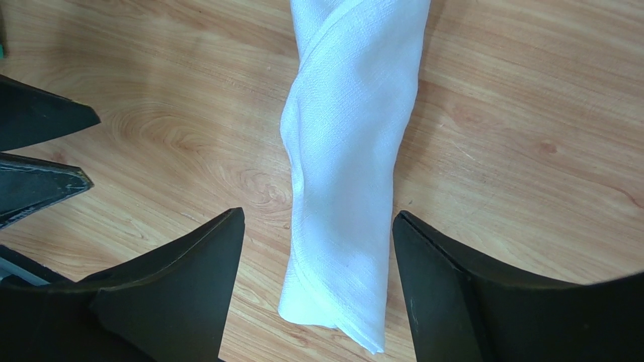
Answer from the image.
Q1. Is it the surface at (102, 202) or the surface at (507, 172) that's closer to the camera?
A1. The surface at (507, 172).

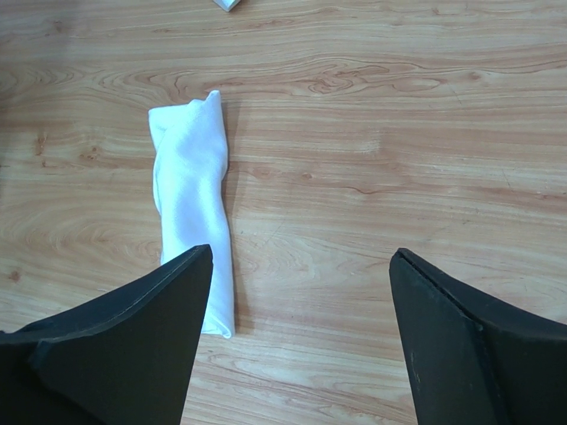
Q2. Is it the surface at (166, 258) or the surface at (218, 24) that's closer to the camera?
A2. The surface at (166, 258).

